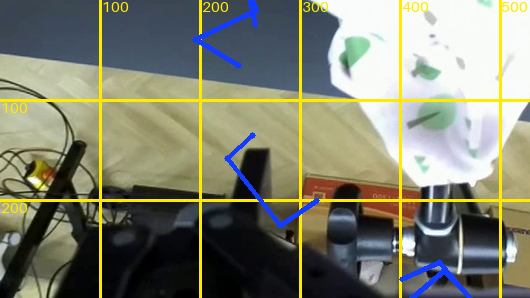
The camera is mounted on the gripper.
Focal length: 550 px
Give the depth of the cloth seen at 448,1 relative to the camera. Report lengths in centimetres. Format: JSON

{"estimate_cm": 15.5}

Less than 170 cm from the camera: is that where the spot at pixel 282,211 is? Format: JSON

{"estimate": false}

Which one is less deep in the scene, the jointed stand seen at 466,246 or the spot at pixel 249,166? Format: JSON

{"estimate": "spot at pixel 249,166"}

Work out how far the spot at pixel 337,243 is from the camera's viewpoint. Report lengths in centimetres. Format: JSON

{"estimate_cm": 35.3}

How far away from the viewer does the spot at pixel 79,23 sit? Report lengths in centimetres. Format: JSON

{"estimate_cm": 55.6}

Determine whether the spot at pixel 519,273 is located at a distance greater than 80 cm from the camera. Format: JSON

{"estimate": true}

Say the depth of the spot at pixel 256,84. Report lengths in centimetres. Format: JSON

{"estimate_cm": 58.6}

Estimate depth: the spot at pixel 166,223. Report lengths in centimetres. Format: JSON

{"estimate_cm": 216.0}

